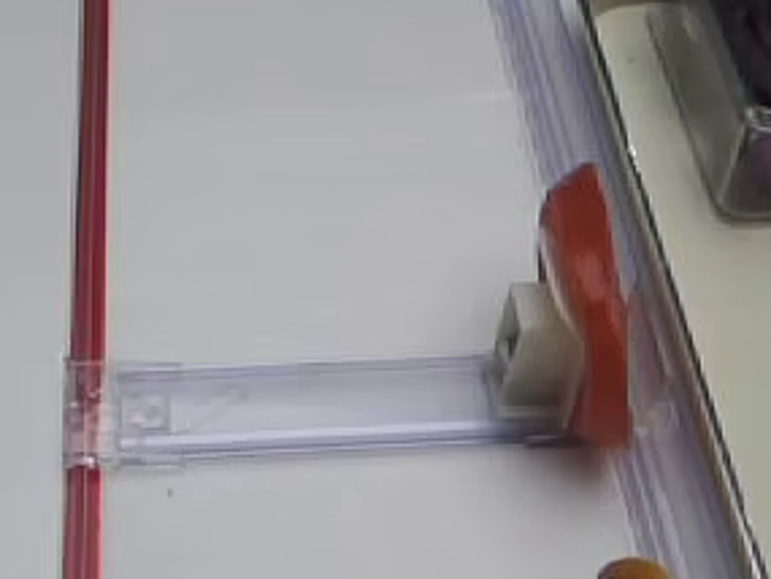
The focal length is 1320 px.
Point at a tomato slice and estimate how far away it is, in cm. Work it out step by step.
Position in the image: (582, 271)
Opposite edges: (565, 178), (610, 445)
Apparent size = √((610 - 565)² + (445 - 178)²) = 271 px
True size ≈ 8.0 cm
Distance from the camera = focal length × true size / apparent size = 1320 × 8.0 / 271 = 39.0 cm
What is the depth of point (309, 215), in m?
0.463
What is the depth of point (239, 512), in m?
0.394
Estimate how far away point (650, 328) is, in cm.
41.9
